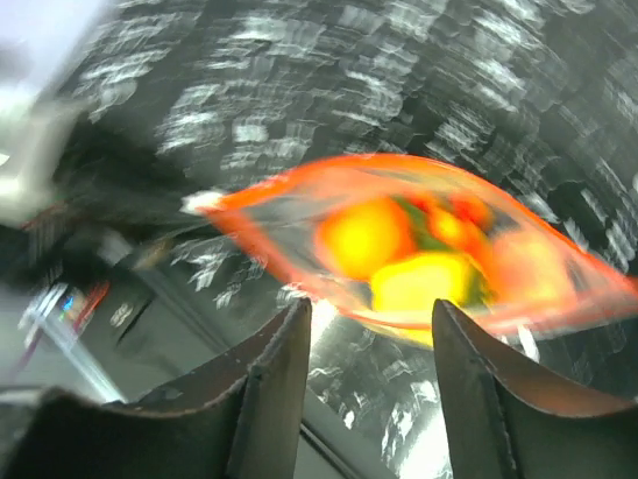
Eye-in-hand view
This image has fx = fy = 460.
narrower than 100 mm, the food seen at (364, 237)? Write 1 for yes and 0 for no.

1

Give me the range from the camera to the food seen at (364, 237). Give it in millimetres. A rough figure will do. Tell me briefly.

Looks like 360 mm.

